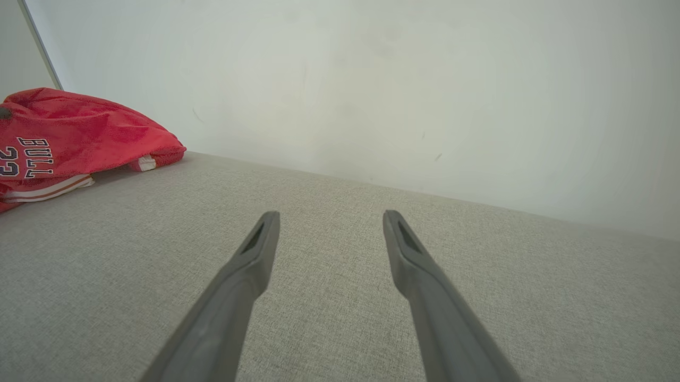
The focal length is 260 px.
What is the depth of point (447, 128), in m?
0.412
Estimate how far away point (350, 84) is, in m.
0.438
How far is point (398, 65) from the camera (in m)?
0.398
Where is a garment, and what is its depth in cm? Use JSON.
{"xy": [69, 133], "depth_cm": 30.5}
